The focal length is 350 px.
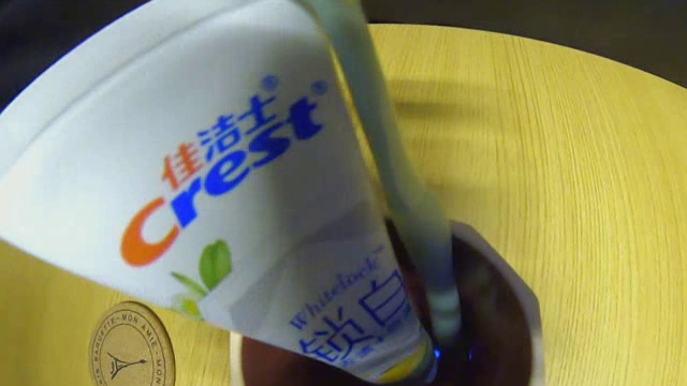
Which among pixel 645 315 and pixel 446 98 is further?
pixel 446 98

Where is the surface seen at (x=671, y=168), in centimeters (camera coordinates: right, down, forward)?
(24.6, -4.6, 17.9)

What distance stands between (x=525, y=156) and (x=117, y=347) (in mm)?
322

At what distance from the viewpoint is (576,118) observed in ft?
0.705

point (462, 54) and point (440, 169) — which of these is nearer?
point (440, 169)

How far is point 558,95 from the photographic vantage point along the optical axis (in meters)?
0.230

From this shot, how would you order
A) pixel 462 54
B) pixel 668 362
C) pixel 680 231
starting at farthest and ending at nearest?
pixel 462 54 > pixel 680 231 > pixel 668 362

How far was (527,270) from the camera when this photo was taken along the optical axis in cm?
16.4

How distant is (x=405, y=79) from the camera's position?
26.1 cm

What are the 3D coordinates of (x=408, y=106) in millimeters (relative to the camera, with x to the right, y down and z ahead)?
(44, -73, 243)

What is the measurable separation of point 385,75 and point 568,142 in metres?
0.149

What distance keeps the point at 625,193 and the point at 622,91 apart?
135mm

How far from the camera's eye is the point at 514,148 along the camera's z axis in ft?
0.683

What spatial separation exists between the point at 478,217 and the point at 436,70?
152mm

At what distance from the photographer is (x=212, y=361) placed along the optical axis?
0.173 m

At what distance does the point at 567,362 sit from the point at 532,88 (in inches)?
8.97

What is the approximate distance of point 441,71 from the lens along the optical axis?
261 millimetres

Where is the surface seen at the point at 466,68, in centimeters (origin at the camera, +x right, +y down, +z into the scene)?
(9.5, -12.4, 25.9)

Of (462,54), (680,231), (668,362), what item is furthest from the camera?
(462,54)

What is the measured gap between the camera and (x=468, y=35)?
28.6 cm

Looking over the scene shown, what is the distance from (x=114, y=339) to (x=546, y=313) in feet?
0.953

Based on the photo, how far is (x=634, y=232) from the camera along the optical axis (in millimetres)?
161

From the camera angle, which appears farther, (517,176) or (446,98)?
(446,98)
